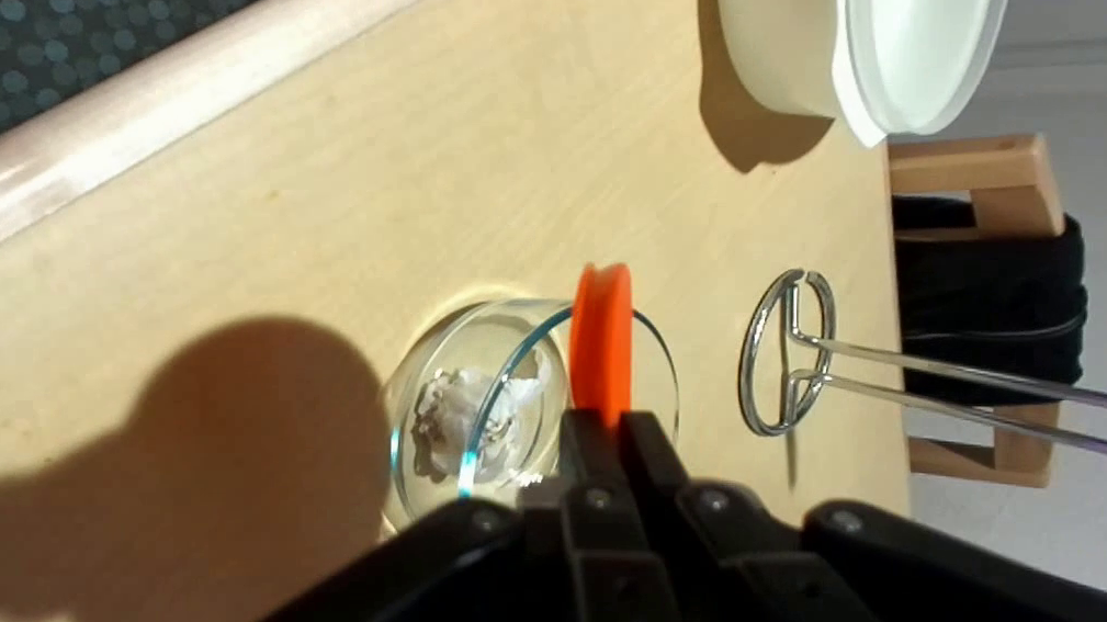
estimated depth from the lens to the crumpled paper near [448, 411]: 39.0 centimetres.
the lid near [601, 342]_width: 1.3 centimetres.
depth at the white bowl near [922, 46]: 53.4 centimetres.
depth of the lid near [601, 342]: 16.9 centimetres.
